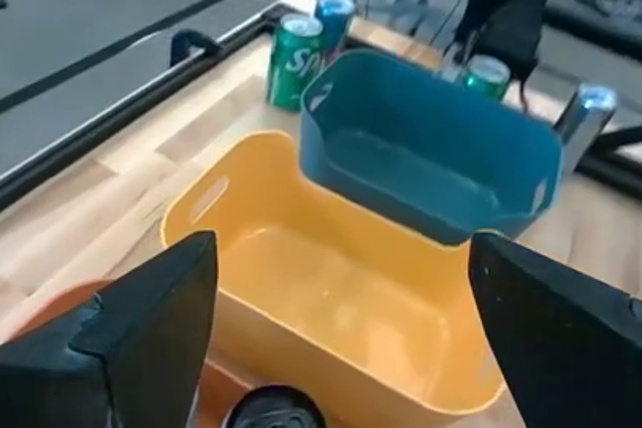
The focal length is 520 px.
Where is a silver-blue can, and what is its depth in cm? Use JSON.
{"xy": [335, 7], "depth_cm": 68.1}
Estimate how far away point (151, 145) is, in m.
0.618
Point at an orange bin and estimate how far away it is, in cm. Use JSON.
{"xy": [346, 319], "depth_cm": 48.9}
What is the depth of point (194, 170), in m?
0.603
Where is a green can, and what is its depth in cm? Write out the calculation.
Pixel: (297, 56)
Endpoints: (287, 108), (304, 14)
Span in the image = √((304 − 287)² + (108 − 14)²) = 96 px
Actual span ≈ 12.5 cm
Depth = focal length × actual span ÷ span in the image = 520 × 12.5 ÷ 96 = 67.7 cm
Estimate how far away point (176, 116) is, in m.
0.666
